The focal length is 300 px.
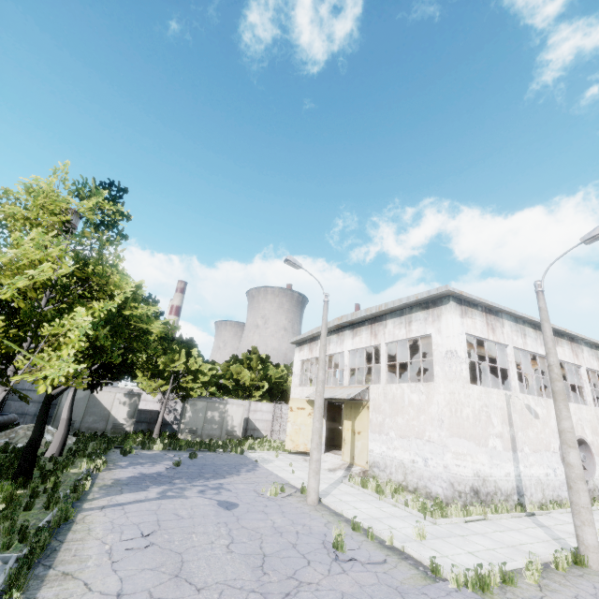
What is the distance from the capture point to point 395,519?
36.0 ft

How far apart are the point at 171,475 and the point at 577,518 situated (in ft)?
49.8

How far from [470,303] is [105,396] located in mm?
26893

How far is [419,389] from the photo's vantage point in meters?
16.2

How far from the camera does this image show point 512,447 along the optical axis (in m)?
14.9

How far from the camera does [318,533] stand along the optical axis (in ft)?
29.9

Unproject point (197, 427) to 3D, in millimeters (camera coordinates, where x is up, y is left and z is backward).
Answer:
(-11137, 8853, -26109)

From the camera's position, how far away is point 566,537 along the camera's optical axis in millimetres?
10930

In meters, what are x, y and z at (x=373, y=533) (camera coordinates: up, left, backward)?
(-7.36, -2.35, -9.45)

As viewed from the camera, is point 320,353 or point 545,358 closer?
point 320,353

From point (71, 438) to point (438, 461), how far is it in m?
22.4

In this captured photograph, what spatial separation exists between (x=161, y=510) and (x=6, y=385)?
236 inches

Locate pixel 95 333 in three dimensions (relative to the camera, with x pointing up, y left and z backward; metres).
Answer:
(-1.19, 7.07, -10.41)

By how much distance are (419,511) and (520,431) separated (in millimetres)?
7875

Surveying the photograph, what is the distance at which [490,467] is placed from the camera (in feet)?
45.6

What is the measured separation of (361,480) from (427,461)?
3395 mm

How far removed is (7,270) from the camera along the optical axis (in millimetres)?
7828

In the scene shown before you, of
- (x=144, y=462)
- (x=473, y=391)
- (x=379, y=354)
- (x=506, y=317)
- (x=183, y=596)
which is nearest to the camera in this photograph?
(x=183, y=596)

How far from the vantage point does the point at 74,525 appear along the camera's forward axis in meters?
7.98

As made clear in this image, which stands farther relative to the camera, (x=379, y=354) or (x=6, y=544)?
(x=379, y=354)

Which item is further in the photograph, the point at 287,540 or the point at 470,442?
the point at 470,442

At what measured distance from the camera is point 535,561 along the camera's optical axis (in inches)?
331

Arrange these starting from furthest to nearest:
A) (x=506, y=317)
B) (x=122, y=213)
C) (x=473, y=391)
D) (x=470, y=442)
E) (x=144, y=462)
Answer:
(x=506, y=317) → (x=144, y=462) → (x=473, y=391) → (x=470, y=442) → (x=122, y=213)
